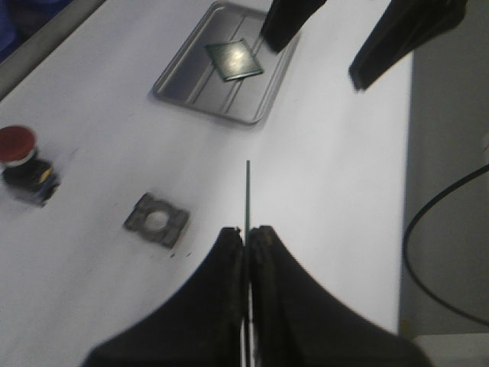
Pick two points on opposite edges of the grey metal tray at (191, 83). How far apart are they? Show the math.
Real span: about 15.2 cm
Edges: (183, 44), (280, 83)
Apparent span = sqrt((280 - 183)^2 + (83 - 44)^2) = 105 px
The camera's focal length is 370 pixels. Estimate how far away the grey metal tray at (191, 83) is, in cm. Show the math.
Depth = focal length * real span / apparent span = 370 * 15.2 / 105 = 53.6 cm
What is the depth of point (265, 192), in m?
0.41
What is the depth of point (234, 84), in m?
0.51
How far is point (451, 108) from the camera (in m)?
1.62
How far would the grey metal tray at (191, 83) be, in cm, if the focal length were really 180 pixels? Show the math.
Depth = focal length * real span / apparent span = 180 * 15.2 / 105 = 26.1 cm
